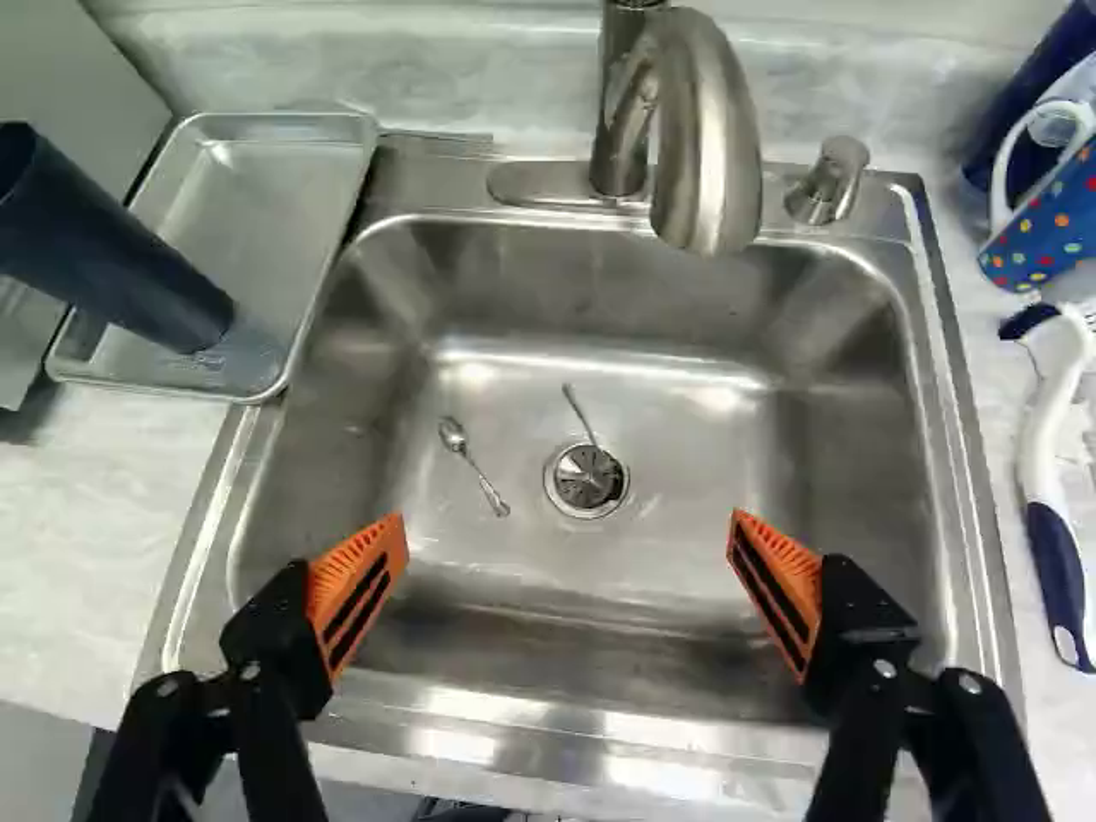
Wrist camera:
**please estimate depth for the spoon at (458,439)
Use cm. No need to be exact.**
approx. 55 cm

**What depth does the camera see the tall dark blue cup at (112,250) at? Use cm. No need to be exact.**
approx. 27 cm

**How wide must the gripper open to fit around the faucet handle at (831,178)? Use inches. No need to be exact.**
approx. 2 in

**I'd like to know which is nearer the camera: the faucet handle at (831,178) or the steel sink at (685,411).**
the faucet handle

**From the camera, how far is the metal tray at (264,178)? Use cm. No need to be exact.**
approx. 43 cm

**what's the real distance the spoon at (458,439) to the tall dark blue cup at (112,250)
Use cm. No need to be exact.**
approx. 35 cm

